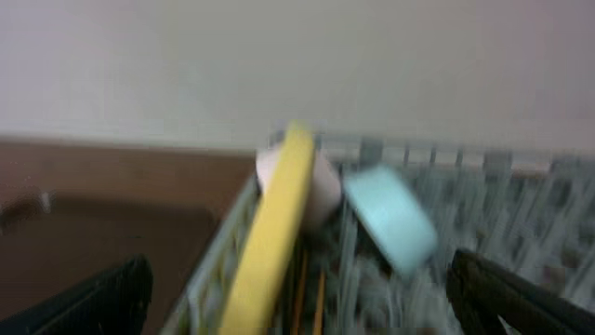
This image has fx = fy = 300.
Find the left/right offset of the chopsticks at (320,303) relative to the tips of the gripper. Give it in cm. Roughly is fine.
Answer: right by 2 cm
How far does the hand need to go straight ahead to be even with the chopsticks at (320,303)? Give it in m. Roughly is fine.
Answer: approximately 0.13 m
